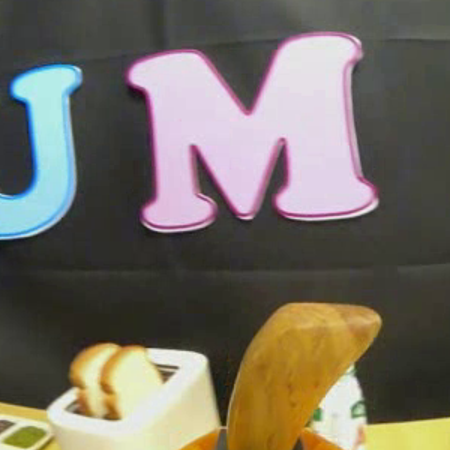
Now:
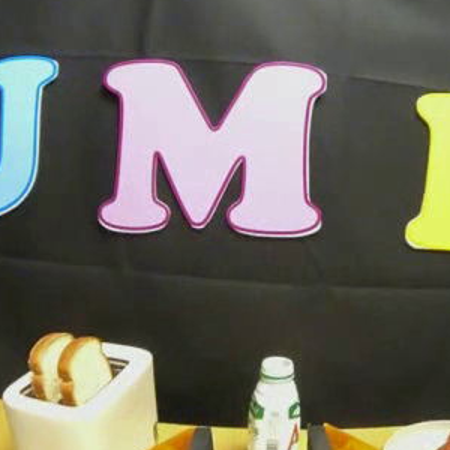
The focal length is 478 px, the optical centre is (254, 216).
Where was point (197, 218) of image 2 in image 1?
[244, 208]
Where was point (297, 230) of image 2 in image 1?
[352, 209]
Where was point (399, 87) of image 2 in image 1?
[440, 44]
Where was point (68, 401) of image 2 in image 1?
[112, 414]
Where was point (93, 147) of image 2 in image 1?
[128, 148]
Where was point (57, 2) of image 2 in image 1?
[69, 7]
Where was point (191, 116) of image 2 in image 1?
[222, 103]
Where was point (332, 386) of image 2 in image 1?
[408, 375]
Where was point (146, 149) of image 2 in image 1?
[181, 143]
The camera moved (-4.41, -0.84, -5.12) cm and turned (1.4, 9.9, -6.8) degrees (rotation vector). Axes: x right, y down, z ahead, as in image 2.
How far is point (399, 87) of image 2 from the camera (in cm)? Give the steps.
In image 1: (440, 44)
Lens distortion: too large to triangulate
Depth ≈ 76.4 cm
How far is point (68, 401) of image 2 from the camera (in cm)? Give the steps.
In image 1: (112, 414)
Lens distortion: too large to triangulate
Depth ≈ 44.9 cm
